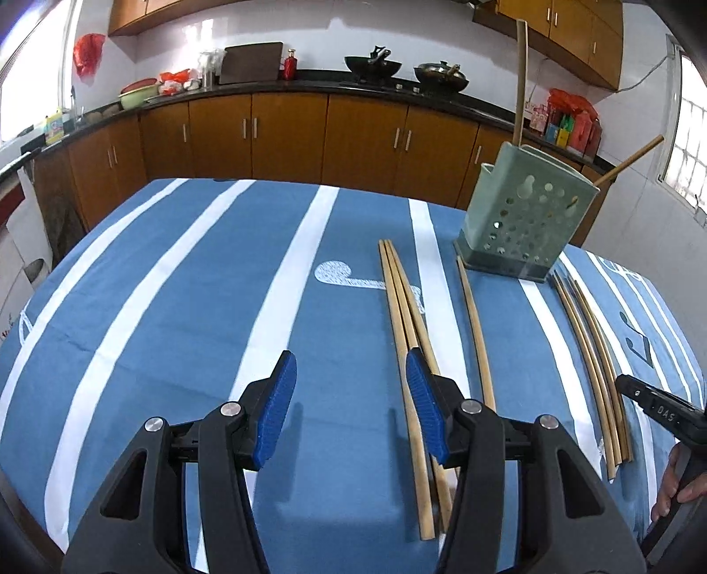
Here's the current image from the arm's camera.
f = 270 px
Camera distance of the spot at pixel 387,493? No need to be exact. about 116 mm
For this image, determine the depth of the spot at pixel 536,171. No need to be exact. about 190 mm
The spot at pixel 536,171 is how far from the spot at pixel 306,515? No need to be exact. about 306 mm
what is distance of the spot at pixel 460,267 to the camera
No need to be exact. about 270 mm
Camera distance of the spot at pixel 218,156? No need to be exact. about 1206 mm
